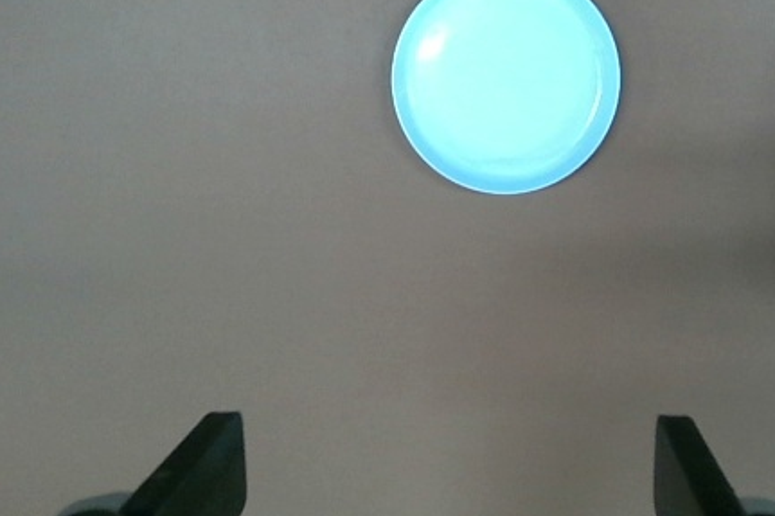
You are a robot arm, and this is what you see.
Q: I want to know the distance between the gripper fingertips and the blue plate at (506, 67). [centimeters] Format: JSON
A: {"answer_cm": 44.5}
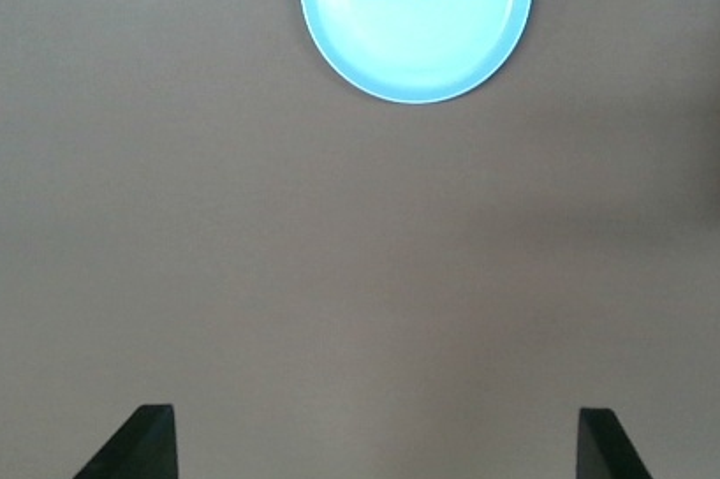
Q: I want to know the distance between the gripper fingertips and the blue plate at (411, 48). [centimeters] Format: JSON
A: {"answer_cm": 44.3}
